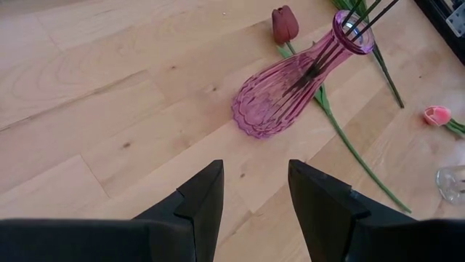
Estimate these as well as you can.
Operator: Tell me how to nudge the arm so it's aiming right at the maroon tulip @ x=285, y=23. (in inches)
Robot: right by 2.3 inches and up by 3.4 inches
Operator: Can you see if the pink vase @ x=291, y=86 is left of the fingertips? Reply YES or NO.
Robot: NO
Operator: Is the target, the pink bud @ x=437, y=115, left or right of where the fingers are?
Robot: right
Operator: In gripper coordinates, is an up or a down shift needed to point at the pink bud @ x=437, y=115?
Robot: down
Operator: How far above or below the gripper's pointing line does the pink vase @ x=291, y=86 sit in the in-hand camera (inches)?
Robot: up by 0.9 inches
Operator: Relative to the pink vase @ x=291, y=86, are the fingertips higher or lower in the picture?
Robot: lower
